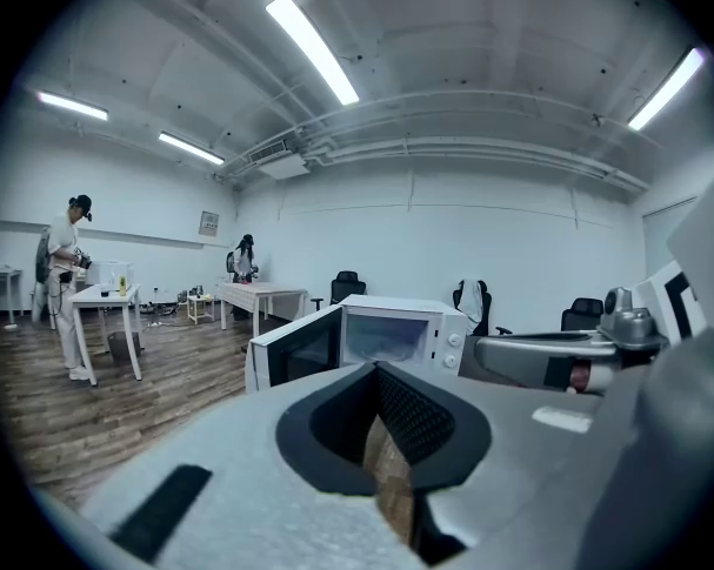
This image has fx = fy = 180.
How far away from the viewer does point <211, 229> sit? Roughly is fine. Answer in a sentence.
The distance between the lens and point <211, 229> is 3.5m.
Give the depth of point <262, 139> relative to the camera. Roughly is fine. Answer in a sentence.
The camera depth at point <262, 139> is 2.5m.
Is point <516, 185> more than 0.9m from where the picture was taken? True or false?
True
What distance is point <240, 283> from the camera at? Roughly is fine. Answer in a sentence.
In camera coordinates, point <240, 283> has a depth of 2.8m.
Looking at this photo, what's the depth of point <268, 162>? Roughly is fine. Answer in a sentence.
From the viewpoint of this photo, point <268, 162> is 2.5m away.
From where this photo was taken, how far away is point <211, 228>? Roughly is fine. Answer in a sentence.
Measured from the camera, point <211, 228> is 3.5m away.
Next, the distance between point <516, 185> and point <211, 228>. Roughly is fine. Answer in a sentence.
Point <516, 185> and point <211, 228> are 6.0m apart.
